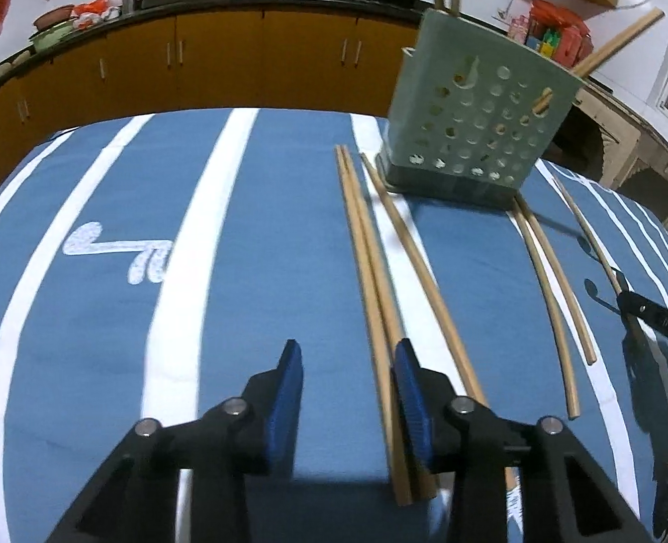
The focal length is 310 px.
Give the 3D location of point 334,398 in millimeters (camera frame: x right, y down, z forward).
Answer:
(0, 58, 130)

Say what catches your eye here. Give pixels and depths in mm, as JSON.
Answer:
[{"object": "green perforated holder", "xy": [480, 113], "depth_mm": 177}, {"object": "blue striped tablecloth", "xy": [102, 297], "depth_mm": 141}]

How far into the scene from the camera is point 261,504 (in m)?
0.10

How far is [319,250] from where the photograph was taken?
0.19m

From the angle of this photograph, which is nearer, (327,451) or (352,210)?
(327,451)

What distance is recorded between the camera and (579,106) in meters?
0.71

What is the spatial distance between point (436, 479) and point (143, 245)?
210 mm

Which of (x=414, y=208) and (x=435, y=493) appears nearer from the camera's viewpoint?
(x=435, y=493)

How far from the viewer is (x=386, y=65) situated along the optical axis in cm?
110.9

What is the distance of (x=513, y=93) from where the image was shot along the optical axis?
15.8 cm

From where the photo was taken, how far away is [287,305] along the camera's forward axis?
0.519 ft

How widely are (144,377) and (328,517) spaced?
0.342 ft

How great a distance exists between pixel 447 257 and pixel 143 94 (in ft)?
5.09

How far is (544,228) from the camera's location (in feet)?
0.81

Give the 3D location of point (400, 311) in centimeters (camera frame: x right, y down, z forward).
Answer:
(3.6, 2.2, 16.5)

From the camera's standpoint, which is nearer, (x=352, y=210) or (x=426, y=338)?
(x=426, y=338)

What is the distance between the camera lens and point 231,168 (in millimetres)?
228

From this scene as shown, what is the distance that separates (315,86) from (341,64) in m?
0.15
